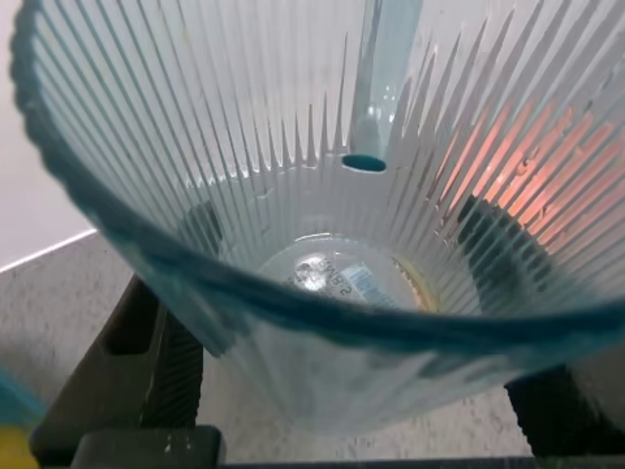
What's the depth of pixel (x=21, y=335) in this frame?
About 0.338m
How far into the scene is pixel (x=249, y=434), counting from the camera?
About 0.281m
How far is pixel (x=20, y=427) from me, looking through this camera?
About 0.282m
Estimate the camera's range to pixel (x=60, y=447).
About 0.062m
